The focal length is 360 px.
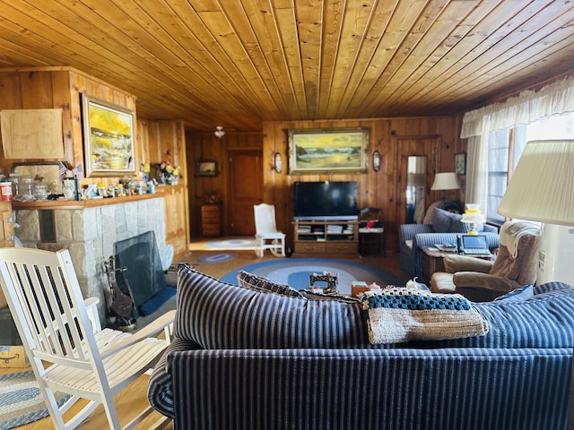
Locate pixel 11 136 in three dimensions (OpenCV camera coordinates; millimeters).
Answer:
(-2299, -654, 2971)

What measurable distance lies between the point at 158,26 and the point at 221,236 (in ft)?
20.5

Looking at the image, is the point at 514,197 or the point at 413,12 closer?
the point at 514,197

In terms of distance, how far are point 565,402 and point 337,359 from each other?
0.72m

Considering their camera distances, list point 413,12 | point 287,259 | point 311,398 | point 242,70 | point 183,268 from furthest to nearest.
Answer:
point 287,259, point 242,70, point 413,12, point 183,268, point 311,398

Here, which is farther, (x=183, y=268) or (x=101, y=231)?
(x=101, y=231)

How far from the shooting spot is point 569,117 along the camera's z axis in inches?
127

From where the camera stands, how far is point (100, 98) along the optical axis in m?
3.36

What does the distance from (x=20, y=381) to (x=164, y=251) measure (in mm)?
2311

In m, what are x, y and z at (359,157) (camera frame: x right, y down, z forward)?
(1.23, -0.98, 6.06)

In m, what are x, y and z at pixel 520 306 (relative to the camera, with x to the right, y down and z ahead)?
(0.80, 0.32, 1.22)

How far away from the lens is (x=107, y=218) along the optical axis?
3.24 metres

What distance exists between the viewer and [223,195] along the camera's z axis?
8.23 m

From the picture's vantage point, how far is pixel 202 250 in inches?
257

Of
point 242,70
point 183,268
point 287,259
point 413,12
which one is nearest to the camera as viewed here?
point 183,268

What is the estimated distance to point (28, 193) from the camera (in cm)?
295

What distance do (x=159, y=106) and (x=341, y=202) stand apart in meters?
3.12

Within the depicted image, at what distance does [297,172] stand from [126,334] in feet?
14.8

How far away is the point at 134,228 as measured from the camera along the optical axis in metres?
3.77

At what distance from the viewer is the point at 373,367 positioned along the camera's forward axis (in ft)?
3.54

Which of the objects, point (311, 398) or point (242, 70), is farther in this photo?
point (242, 70)

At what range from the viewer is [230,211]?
8266 millimetres

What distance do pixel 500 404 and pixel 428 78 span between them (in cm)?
311
